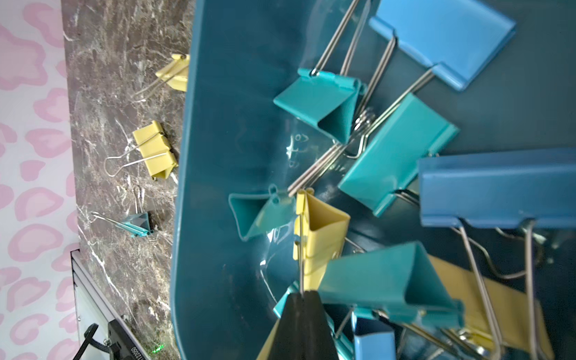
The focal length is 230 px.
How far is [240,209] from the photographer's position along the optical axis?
0.408 ft

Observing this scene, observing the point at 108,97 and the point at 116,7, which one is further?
the point at 108,97

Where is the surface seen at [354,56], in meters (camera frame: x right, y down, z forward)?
(0.035, -0.060, 0.117)

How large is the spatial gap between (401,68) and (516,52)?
41 mm

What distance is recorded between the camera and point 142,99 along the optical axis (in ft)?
0.88

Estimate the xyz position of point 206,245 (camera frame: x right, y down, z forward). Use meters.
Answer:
(-0.047, 0.035, 0.139)

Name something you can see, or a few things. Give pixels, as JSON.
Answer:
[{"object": "pale yellow clip", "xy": [320, 232]}]

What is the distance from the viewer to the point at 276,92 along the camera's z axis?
0.13m

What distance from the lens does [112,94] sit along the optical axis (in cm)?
31.4

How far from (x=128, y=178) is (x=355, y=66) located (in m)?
0.32

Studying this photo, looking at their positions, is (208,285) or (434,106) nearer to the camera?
(434,106)

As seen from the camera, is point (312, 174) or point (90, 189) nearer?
point (312, 174)

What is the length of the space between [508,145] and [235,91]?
12.1 cm

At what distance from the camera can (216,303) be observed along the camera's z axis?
15.5cm

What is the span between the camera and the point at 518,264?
93mm

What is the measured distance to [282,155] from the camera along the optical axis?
0.15 metres

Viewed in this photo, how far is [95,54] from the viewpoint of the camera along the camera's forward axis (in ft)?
1.08

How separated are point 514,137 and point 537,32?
1.40 inches
